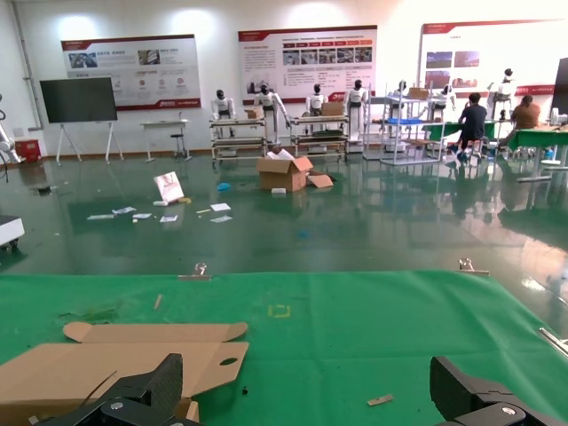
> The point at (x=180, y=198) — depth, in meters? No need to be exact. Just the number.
4.3
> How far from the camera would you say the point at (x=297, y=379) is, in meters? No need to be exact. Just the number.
0.5
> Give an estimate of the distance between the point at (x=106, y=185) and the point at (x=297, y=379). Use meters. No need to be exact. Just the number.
5.4
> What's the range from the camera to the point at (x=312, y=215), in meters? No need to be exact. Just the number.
3.9
